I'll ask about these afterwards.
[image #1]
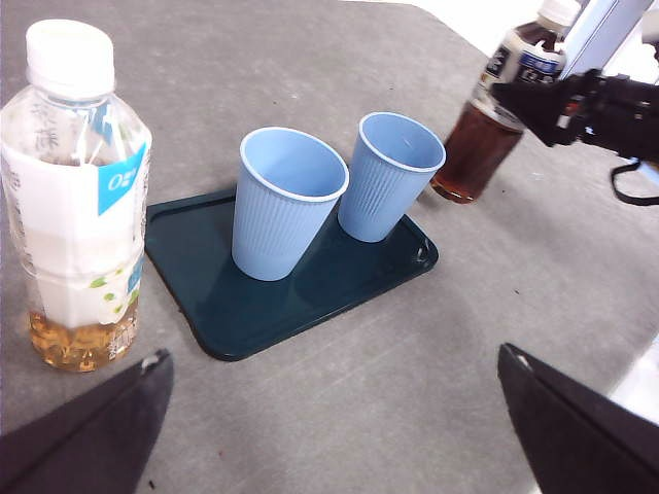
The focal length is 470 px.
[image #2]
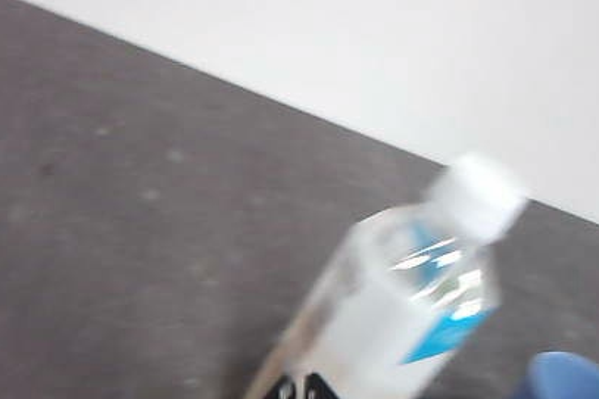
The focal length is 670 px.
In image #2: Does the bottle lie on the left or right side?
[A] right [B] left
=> A
